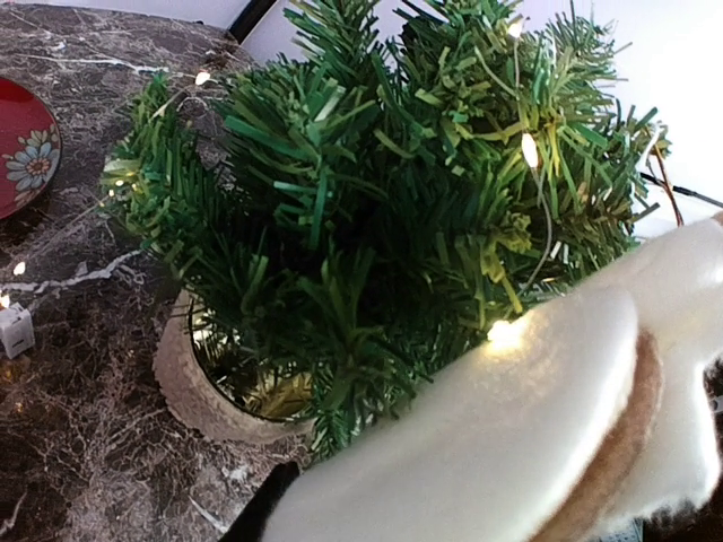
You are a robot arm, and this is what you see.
The actual distance between the spot at x=115, y=445 and the spot at x=95, y=258 is close to 4.9 in.
The distance of the spot at x=236, y=460 from the spot at x=220, y=137 is about 13.2 in.
With the spot at x=236, y=460 set to zero depth, the spot at x=89, y=62 sits at 3.1 in.
Of the pair the spot at x=220, y=137 and the spot at x=58, y=271, the one farther out is the spot at x=220, y=137.
The spot at x=76, y=311 is at a depth of 7.8 in.
